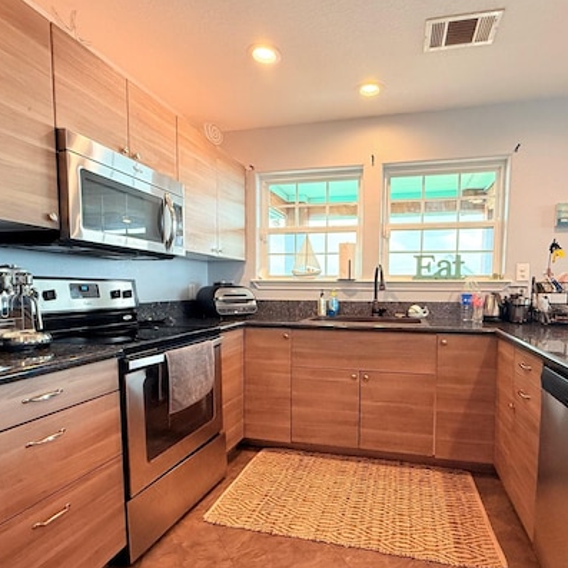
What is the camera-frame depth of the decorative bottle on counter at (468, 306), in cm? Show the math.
Opposite edges: (467, 292), (467, 321)
Real size parallel to the image plane ~ 21.1 cm
Size in pixels = 321 - 292 = 29 px
Focal length ~ 370 px
Distance from the camera = focal length * real size / size in pixels = 370 * 21.1 / 29 = 269.2 cm
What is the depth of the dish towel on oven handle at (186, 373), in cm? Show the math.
Opposite edges: (213, 340), (169, 415)
Real size parallel to the image plane ~ 40.5 cm
Size in pixels = sqrt((213 - 169)**2 + (415 - 340)**2) = 87 px
Distance from the camera = focal length * real size / size in pixels = 370 * 40.5 / 87 = 172.2 cm
